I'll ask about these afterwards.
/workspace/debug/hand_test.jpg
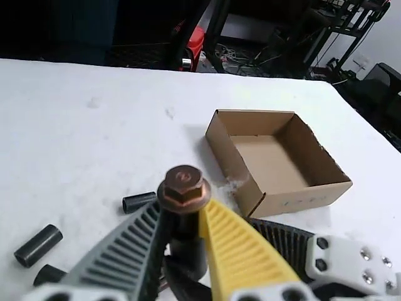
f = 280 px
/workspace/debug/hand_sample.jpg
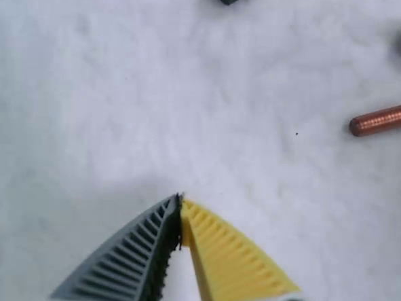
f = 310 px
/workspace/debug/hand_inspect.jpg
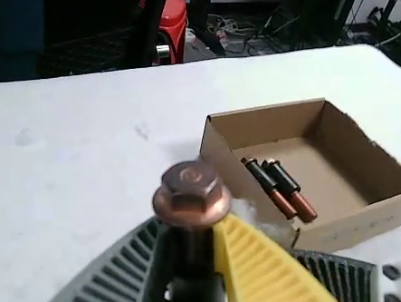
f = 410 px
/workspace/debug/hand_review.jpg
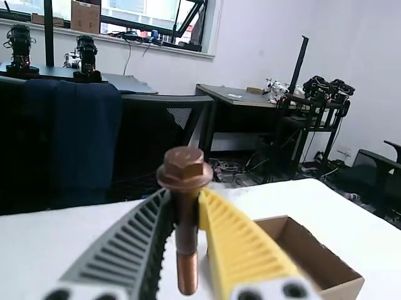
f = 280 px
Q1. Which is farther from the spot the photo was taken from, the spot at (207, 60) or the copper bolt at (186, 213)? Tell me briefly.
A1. Looks like the spot at (207, 60).

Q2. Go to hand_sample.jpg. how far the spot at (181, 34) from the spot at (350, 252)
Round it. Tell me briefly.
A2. Just about 13 cm.

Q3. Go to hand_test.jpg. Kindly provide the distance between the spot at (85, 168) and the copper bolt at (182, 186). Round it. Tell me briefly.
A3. That's roughly 24 cm.

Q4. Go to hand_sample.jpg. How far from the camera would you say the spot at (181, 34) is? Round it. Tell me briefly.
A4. That's 16 cm.

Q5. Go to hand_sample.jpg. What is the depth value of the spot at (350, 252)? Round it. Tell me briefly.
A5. It's roughly 14 cm from the lens.

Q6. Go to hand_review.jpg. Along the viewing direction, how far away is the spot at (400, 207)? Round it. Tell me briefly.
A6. The camera is 171 cm from the spot at (400, 207).

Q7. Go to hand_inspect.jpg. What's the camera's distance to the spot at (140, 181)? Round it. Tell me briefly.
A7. Close to 37 cm.

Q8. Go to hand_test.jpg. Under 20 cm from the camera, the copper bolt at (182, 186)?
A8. yes

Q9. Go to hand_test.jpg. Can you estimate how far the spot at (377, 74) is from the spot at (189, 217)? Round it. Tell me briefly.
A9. Just about 224 cm.

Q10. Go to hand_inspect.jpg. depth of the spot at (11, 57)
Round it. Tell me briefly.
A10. It's roughly 50 cm from the lens.

